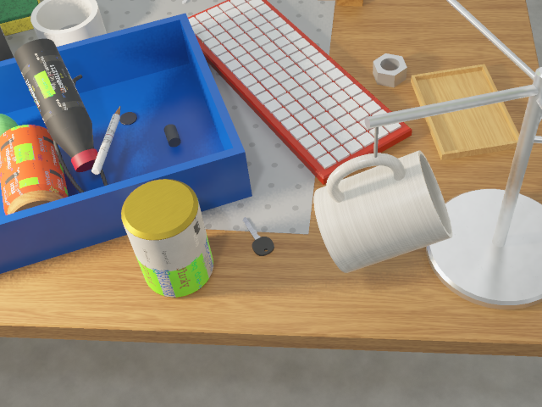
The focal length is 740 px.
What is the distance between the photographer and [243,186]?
830 millimetres

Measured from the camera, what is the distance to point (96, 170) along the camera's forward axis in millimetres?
801

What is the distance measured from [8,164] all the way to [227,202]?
0.242 metres

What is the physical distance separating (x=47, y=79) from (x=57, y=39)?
0.197m

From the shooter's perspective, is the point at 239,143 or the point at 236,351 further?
the point at 236,351

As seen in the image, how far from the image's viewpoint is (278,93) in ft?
3.038

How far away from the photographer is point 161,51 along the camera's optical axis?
968mm

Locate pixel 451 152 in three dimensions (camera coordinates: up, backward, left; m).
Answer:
(0.060, -0.852, -0.210)

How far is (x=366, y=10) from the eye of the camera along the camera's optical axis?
1044 millimetres

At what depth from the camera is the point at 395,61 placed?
3.109 feet

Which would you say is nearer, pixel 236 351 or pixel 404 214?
pixel 404 214

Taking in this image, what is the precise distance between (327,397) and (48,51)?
0.802 m

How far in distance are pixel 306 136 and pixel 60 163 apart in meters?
0.284

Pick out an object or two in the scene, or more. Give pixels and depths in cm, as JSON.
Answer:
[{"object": "keyboard", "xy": [292, 85], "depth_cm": 93.4}, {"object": "mug", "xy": [380, 209], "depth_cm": 60.5}, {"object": "jar", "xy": [29, 169], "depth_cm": 80.5}, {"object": "cap", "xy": [172, 135], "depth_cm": 89.4}]

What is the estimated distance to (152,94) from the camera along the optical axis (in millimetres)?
965

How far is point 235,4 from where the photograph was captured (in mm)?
1047

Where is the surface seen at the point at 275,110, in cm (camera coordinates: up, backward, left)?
(11.4, -91.0, -0.6)

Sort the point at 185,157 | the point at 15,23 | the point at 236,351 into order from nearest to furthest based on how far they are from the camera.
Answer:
the point at 185,157 → the point at 15,23 → the point at 236,351
